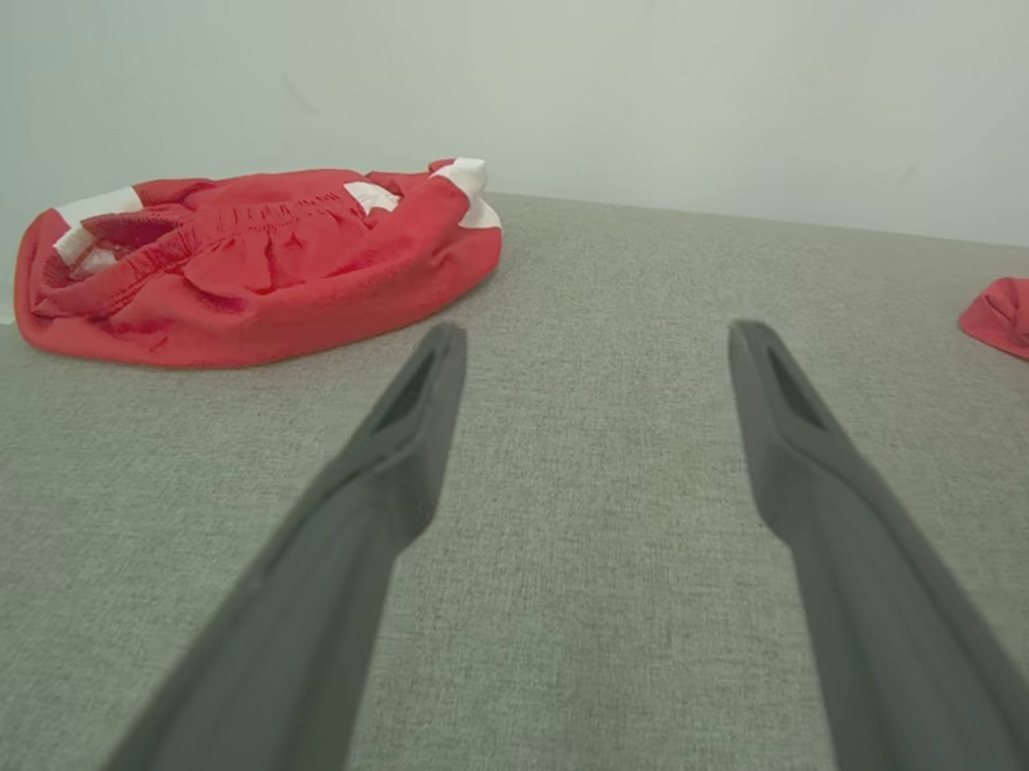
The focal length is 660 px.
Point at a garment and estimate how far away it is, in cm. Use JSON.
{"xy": [260, 267], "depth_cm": 28.7}
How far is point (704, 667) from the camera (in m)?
0.194
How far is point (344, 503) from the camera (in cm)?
7.4
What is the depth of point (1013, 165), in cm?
61.7
